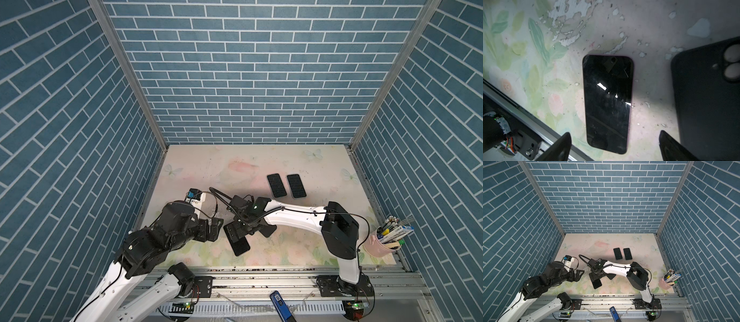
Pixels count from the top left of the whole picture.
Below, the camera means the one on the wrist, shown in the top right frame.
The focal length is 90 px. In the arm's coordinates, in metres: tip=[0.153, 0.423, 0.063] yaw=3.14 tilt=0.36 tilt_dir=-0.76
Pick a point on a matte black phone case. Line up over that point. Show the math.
Matte black phone case: at (705, 104)
Spot straight below the gripper: (619, 114)
Offset right in the image ~ 0.105 m
Offset up in the image ~ 0.023 m
Image right, in the arm's axes = (cos(yaw), sin(yaw)) = (cos(3.14), sin(3.14)) = (-1.000, 0.002)
Image up, in the arm's axes = (-sin(yaw), cos(yaw)) = (-0.002, -1.000)
Move = offset right * image right + offset up * image up = 0.105 * (-1.000, 0.002) + 0.023 * (-0.002, -1.000) = (-0.105, -0.023) m
Goal = tip + move = (0.153, 0.423) + (-0.105, -0.023) = (0.048, 0.400) m
Distance to move = sqrt((-0.105)**2 + (-0.023)**2) = 0.107 m
Lined up to begin with (within 0.02 m)? 0.107 >= 0.02, so no
